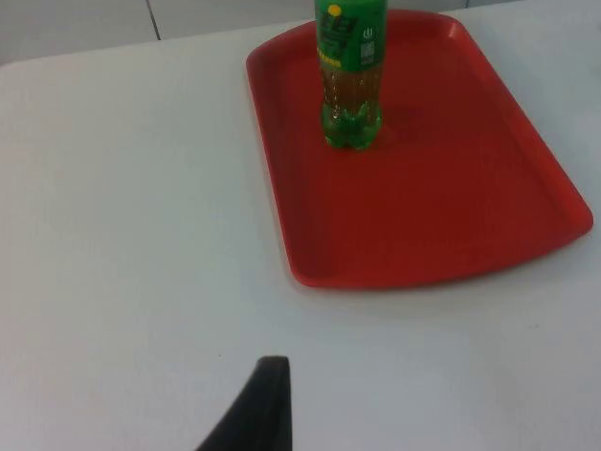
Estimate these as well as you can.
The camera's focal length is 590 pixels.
Operator: The spot at pixel (506, 286) or the spot at pixel (557, 96), which one's closer? Tell me briefly.
Robot: The spot at pixel (506, 286), it seems.
Operator: Tell me if the spot at pixel (466, 103) is farther away than the standing bottle @ (352, 72). Reply YES or NO.
Robot: YES
Operator: Determine the additional camera distance of the spot at pixel (535, 18) over the spot at pixel (303, 228). In centimeters, please. Tell me briefly.
Robot: 20.1 cm farther.
Operator: In this image, which is closer: the spot at pixel (221, 37) or the tray @ (474, 225)? Tell me briefly.
Robot: the tray @ (474, 225)
Operator: Estimate depth: the spot at pixel (144, 338). In centimeters, please. Answer in a sentence.
Robot: It's roughly 45.5 cm from the lens.
Operator: How far is it from the tray @ (474, 225) over to the standing bottle @ (352, 72)? In centimeters, please. Tell me briefly.
Robot: approx 16.8 cm
